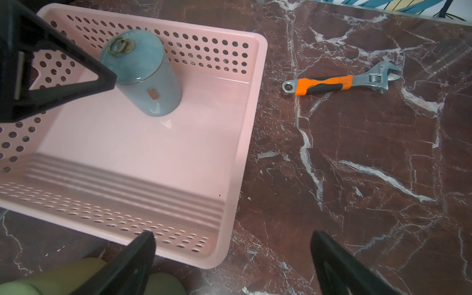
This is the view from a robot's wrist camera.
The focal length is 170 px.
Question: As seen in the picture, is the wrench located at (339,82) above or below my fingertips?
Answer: above

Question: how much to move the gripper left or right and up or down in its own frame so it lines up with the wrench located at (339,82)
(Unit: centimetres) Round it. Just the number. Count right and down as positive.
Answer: [18, -5]

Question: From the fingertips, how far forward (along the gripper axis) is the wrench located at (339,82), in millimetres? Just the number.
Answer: 229

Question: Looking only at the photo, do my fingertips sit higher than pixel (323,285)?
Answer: yes

